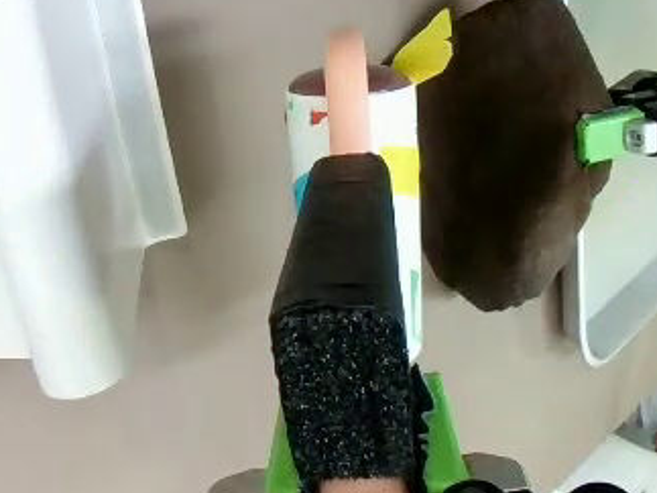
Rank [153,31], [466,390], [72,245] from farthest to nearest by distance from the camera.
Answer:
[466,390] → [153,31] → [72,245]

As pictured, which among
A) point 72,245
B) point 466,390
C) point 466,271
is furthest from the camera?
point 466,390

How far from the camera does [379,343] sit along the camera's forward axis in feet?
0.33

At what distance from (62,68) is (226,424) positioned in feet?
0.70

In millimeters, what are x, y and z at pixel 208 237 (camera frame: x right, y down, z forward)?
(-53, -4, 319)

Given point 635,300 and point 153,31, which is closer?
point 153,31

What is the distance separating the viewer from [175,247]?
30.8cm

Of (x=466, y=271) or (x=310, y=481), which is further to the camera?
(x=466, y=271)

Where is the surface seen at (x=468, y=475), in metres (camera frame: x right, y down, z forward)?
(0.023, 0.038, 0.117)

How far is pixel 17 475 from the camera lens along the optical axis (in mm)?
274

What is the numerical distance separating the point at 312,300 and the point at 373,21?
288 millimetres

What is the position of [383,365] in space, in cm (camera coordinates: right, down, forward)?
(0.8, 1.7, 10.3)

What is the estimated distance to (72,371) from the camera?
0.608 feet

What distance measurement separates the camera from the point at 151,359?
0.31 meters

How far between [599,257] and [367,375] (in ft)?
1.75

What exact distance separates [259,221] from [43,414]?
13.0cm

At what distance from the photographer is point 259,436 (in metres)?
0.36

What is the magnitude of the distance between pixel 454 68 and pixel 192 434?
0.22m

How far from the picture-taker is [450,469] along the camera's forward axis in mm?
117

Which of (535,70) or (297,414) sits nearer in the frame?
(297,414)

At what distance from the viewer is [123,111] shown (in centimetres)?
25.7

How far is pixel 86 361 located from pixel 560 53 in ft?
0.87

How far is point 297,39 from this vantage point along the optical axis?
13.08 inches
